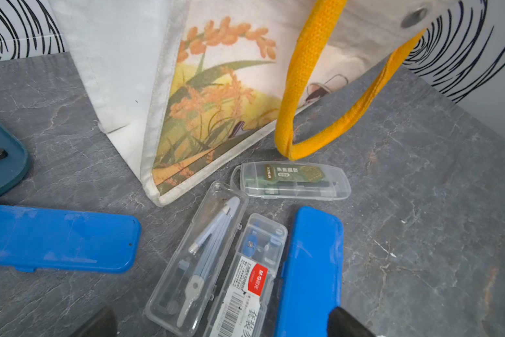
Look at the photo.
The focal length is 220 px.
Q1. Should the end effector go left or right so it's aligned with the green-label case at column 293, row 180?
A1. My answer: right.

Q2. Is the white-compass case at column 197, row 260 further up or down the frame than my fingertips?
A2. In the frame, the white-compass case at column 197, row 260 appears further up.

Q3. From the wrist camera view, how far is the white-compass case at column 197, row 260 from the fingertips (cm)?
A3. Estimated at 11.2 cm.

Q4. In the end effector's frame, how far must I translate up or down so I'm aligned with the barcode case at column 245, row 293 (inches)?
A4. It's 2.8 in down.

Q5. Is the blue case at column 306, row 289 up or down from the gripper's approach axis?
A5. It's down.

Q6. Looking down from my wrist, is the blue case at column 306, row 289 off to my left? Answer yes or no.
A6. No.

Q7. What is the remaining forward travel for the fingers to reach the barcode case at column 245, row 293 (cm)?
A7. That'd be 6.8 cm.

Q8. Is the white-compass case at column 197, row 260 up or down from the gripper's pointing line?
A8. It's down in the gripper's frame.

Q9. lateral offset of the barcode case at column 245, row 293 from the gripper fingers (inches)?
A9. 0.8 in to the right, more or less.

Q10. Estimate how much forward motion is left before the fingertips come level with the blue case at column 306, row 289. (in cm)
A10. Something like 7.4 cm.

